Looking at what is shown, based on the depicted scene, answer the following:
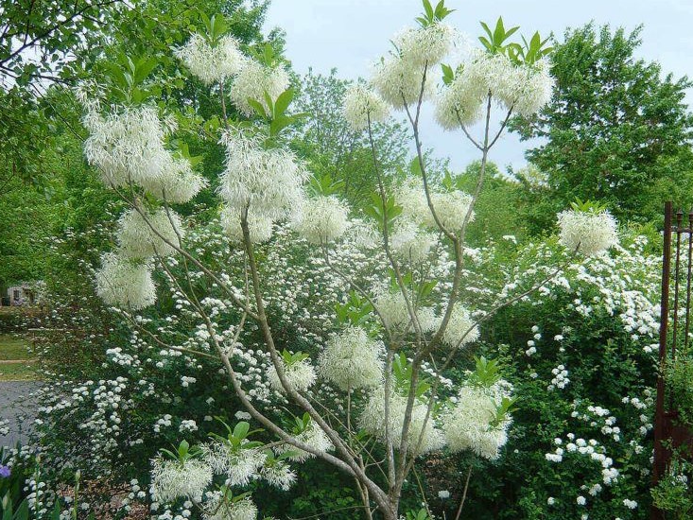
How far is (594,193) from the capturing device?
15748 millimetres

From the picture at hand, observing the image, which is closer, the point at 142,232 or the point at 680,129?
the point at 142,232

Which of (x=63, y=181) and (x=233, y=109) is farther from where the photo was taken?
(x=63, y=181)

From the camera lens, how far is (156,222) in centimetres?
251

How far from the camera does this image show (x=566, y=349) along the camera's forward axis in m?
4.51

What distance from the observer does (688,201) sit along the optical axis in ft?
52.8

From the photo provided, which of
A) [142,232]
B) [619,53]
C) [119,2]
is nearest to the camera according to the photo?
[142,232]

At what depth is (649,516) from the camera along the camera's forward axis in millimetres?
3830

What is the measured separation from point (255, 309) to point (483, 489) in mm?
2135

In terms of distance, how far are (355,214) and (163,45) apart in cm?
478

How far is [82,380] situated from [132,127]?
3.31 metres

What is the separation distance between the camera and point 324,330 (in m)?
4.51

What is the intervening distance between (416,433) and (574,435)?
185 centimetres

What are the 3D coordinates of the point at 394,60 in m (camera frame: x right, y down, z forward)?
(0.19, -0.78, 2.26)

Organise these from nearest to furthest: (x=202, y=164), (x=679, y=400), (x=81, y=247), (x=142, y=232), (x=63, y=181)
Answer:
(x=142, y=232) < (x=679, y=400) < (x=81, y=247) < (x=202, y=164) < (x=63, y=181)

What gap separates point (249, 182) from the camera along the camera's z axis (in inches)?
72.0

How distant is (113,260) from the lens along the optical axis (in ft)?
8.44

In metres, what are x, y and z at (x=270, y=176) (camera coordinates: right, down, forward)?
(-0.24, -0.26, 1.82)

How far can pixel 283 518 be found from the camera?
12.9 ft

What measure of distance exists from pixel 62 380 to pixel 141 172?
3467 millimetres

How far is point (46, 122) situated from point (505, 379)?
402 cm

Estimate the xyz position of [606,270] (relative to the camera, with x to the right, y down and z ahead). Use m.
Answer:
(2.30, 0.10, 5.12)

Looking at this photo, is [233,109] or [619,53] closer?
[233,109]
